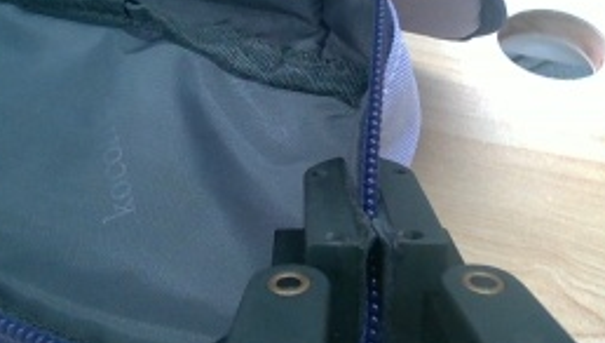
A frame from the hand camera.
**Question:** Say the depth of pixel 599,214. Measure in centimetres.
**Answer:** Approximately 18 centimetres.

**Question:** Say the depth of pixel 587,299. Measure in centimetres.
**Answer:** Approximately 16 centimetres.

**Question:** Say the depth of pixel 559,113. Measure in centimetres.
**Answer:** Approximately 21 centimetres.

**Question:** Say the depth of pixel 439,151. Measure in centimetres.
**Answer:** Approximately 20 centimetres.

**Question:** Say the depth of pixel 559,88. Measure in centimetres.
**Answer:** Approximately 22 centimetres.

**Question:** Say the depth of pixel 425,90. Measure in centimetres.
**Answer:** Approximately 22 centimetres.

